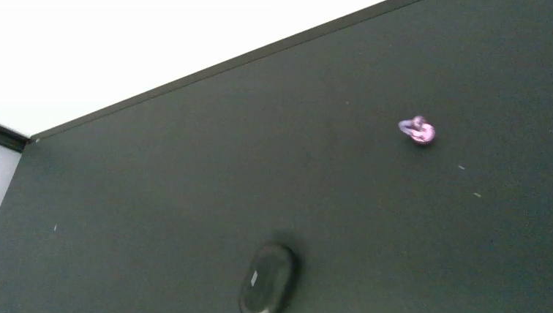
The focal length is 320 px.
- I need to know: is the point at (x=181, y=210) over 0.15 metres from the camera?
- Yes.
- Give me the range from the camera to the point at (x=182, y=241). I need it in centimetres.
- Maybe 32.7 centimetres.
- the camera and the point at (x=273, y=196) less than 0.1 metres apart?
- No.
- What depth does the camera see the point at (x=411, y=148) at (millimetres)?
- That's 263 millimetres.
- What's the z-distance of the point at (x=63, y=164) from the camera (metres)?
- Roughly 0.506 metres from the viewpoint.
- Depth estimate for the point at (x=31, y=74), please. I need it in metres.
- It's roughly 0.467 metres from the lens.
